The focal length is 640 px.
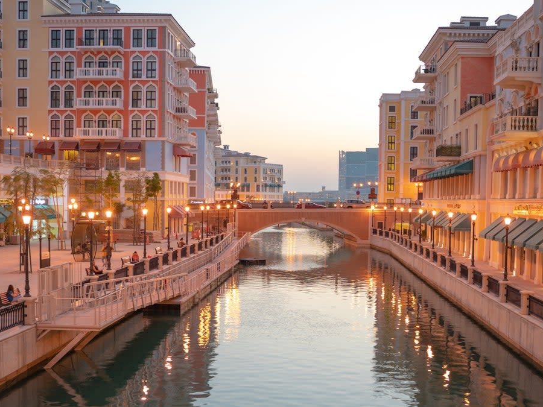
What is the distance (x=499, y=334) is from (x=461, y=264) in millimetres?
8854

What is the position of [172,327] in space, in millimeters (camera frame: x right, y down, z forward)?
(-4703, 5941, 31011)

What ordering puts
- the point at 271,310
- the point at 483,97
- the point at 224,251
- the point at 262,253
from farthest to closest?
1. the point at 262,253
2. the point at 224,251
3. the point at 483,97
4. the point at 271,310

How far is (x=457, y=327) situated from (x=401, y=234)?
122 ft

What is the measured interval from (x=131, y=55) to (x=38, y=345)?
49.8m

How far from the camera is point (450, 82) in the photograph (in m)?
55.6

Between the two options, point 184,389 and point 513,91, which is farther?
point 513,91

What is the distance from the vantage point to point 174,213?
7210cm

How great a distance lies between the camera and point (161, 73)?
6737 cm

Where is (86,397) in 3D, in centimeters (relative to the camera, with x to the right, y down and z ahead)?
(-580, 609, 2052)

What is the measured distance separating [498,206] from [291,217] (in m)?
39.9

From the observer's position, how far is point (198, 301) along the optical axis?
38.6m

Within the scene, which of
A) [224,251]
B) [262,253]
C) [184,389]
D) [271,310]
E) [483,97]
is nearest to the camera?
[184,389]

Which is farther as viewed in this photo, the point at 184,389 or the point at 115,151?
the point at 115,151

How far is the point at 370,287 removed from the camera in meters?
45.1

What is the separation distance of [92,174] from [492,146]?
4171 centimetres

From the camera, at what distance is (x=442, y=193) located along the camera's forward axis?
193 feet

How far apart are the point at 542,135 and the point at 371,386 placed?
61.7ft

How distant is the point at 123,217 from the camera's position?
227ft

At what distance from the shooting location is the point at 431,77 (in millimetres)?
64732

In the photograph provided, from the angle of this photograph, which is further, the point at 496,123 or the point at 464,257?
the point at 464,257

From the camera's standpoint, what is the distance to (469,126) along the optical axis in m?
48.1

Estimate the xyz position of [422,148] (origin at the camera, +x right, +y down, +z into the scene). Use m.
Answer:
(18.27, -6.71, 77.03)
